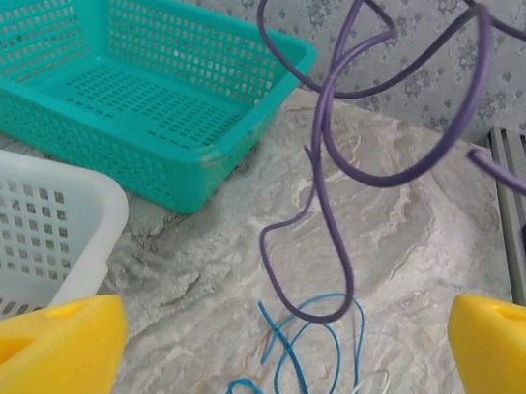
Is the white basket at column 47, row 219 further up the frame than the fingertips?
Yes.

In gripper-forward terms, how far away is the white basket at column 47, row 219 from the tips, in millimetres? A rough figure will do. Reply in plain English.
The approach depth from the fingertips to the white basket is about 138 millimeters.

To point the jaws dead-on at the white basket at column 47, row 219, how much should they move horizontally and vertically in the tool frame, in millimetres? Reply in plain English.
In the tool frame, pointing the fingers straight at the white basket at column 47, row 219 calls for a shift of 155 millimeters left and 61 millimeters down.

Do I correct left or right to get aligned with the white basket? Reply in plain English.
From the hand's current position, the white basket is to the left.

